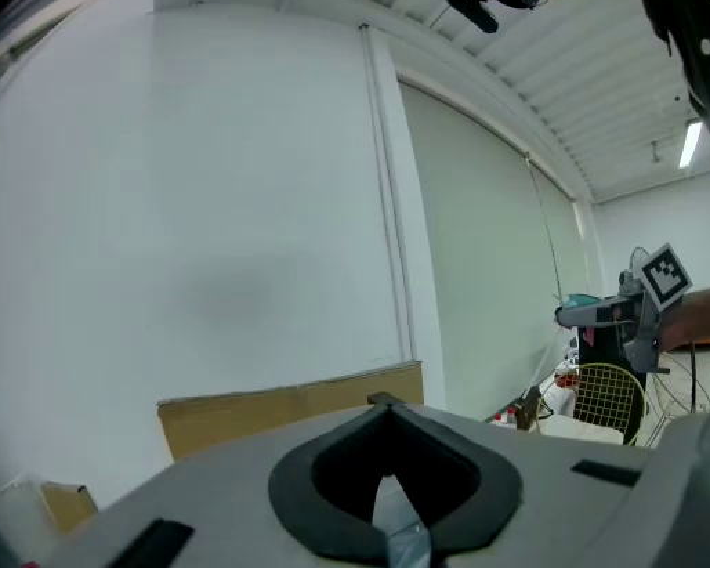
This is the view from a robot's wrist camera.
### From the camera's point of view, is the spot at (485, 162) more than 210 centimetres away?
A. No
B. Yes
A

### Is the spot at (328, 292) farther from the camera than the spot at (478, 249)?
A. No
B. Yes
A

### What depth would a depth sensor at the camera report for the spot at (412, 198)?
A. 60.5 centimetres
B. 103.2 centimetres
A

